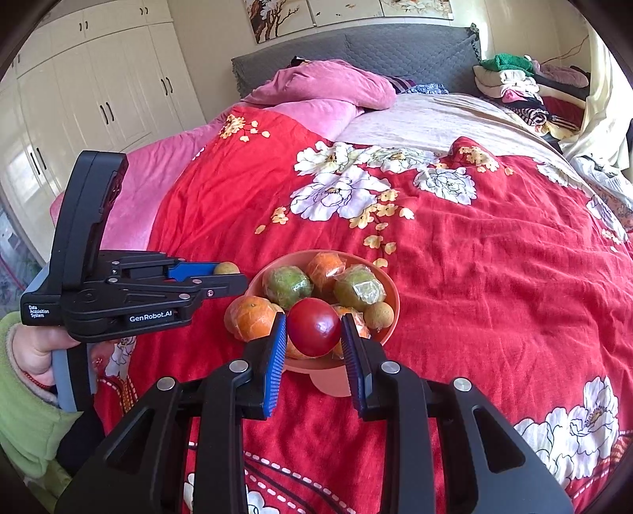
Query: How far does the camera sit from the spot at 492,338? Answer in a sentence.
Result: The spot at 492,338 has a depth from the camera of 0.155 metres.
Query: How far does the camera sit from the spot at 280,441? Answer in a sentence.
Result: The spot at 280,441 has a depth from the camera of 0.151 metres.
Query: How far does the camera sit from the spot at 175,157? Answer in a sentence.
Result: The spot at 175,157 has a depth from the camera of 0.404 metres.
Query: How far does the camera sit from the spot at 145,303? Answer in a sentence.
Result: The spot at 145,303 has a depth from the camera of 0.106 metres.
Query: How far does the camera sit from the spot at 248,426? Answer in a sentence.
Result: The spot at 248,426 has a depth from the camera of 0.162 metres.
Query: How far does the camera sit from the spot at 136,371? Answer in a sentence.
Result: The spot at 136,371 has a depth from the camera of 0.204 metres.
